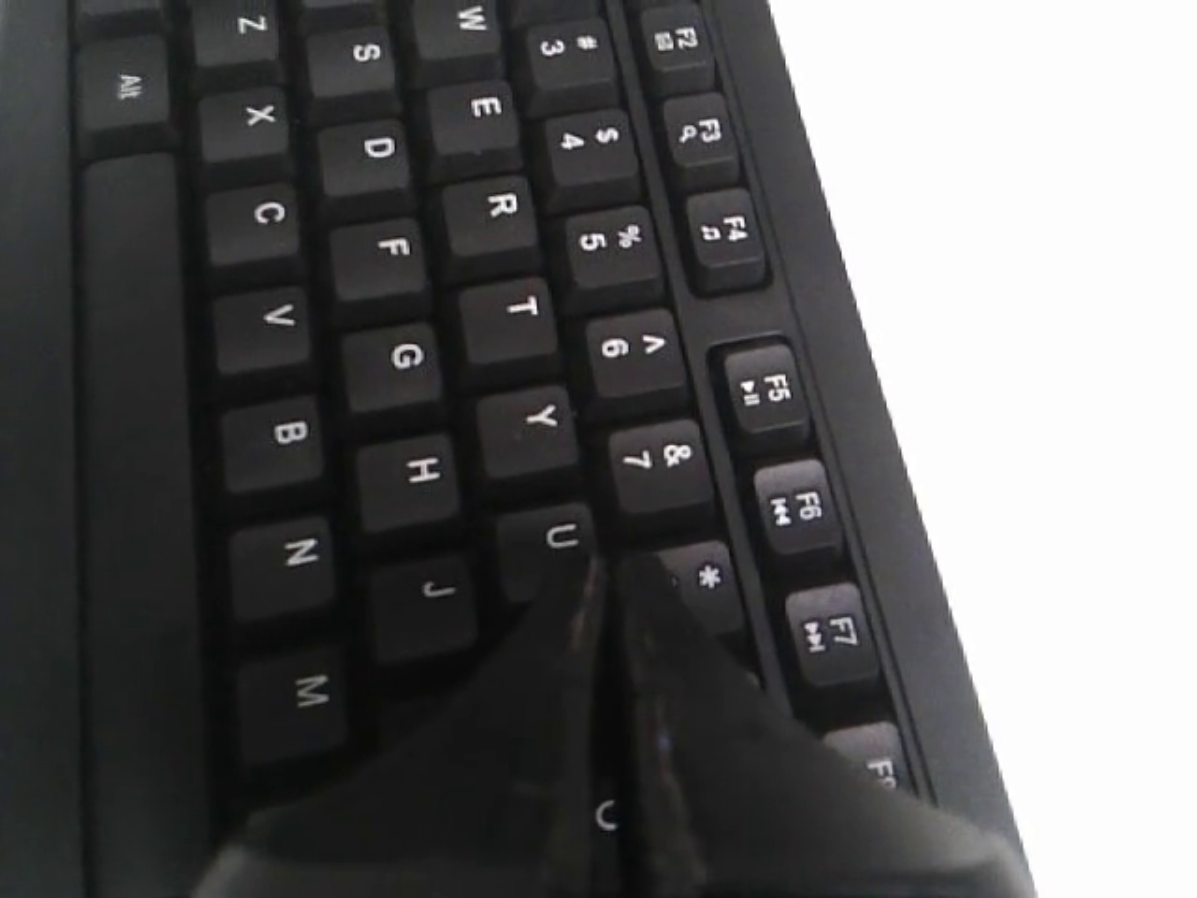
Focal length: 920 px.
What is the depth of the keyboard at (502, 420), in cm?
14.3
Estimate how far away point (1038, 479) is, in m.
0.163
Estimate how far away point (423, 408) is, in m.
0.143
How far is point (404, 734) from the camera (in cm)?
12.7
